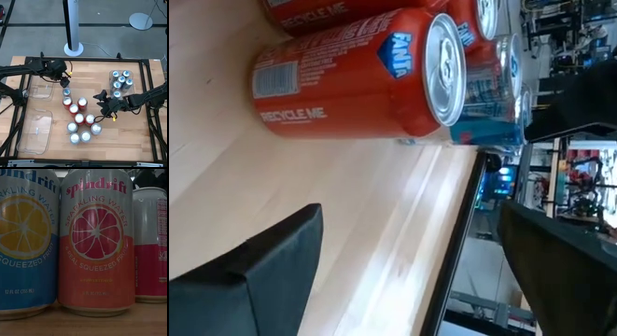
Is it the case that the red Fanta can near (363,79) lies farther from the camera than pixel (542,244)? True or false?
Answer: true
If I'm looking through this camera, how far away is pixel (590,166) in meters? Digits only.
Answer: 3.490
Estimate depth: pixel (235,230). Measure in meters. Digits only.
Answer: 0.186
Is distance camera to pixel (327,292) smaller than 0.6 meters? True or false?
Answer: true
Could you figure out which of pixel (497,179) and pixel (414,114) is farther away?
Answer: pixel (497,179)
